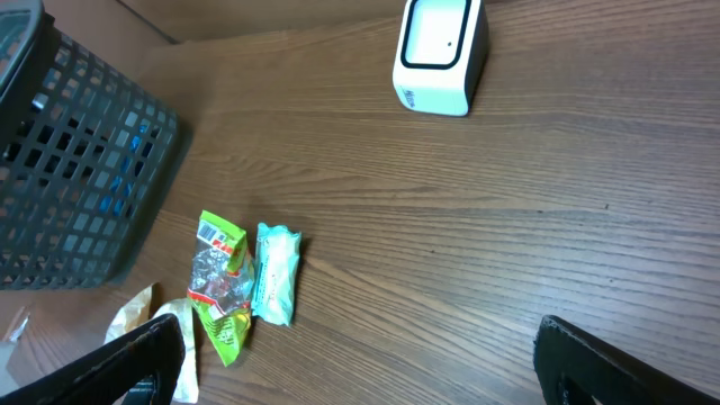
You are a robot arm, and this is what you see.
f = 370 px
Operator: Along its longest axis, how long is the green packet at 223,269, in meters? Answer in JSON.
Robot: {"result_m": 0.168}
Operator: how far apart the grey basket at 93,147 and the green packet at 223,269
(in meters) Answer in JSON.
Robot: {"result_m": 0.298}
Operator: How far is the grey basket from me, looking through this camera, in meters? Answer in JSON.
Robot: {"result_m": 0.552}
